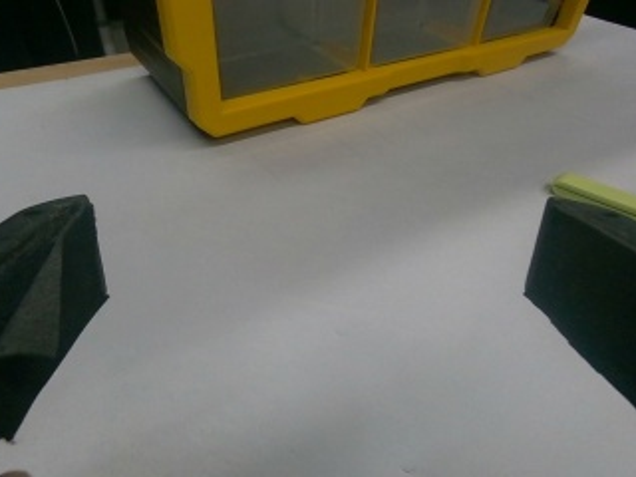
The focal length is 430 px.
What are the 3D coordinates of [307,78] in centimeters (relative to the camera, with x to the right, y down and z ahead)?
(-0.8, -11.1, 30.0)

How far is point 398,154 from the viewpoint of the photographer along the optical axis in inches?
11.32

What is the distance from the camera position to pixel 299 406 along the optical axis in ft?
0.499

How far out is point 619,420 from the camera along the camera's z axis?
15.6 cm

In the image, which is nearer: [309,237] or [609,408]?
[609,408]

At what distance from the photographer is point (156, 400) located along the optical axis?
0.491ft

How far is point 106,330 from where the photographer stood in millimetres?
169

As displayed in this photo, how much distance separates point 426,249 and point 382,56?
0.592ft

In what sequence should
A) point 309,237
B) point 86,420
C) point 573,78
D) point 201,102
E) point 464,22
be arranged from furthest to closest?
point 573,78 > point 464,22 > point 201,102 > point 309,237 > point 86,420

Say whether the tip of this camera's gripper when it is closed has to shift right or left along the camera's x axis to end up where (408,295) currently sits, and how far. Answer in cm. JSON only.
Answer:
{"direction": "right", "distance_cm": 4.1}

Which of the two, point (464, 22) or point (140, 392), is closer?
point (140, 392)

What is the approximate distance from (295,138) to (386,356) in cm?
17.5

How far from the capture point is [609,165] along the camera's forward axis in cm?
29.0

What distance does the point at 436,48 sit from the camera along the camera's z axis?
0.356 meters

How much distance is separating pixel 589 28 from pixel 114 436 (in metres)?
0.626

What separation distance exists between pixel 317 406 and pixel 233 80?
20.4 cm

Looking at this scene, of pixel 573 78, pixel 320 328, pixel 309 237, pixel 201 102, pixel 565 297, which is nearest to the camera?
pixel 565 297

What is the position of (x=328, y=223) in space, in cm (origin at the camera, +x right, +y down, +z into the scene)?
(0.5, -0.8, 22.9)

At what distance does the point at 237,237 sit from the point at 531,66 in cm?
35.8

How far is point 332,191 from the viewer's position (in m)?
0.251

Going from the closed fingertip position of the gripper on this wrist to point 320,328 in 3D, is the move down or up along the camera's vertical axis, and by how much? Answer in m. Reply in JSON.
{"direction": "down", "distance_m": 0.042}

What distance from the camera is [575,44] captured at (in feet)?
1.557

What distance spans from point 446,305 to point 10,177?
25.0 cm

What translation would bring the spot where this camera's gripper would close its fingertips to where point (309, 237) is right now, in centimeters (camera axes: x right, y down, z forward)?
(-0.4, 0.4, 11.3)

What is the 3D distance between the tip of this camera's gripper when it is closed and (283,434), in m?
0.080

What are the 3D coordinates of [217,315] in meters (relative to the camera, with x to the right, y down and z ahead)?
(-0.042, 0.032, 0.180)
